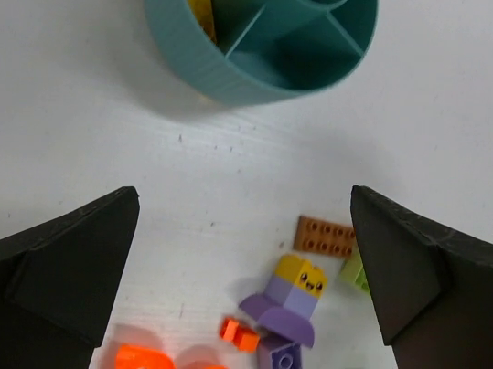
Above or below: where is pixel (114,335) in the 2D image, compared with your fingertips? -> below
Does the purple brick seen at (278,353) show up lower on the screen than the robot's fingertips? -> yes
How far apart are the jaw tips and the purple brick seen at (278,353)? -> 20.9 cm
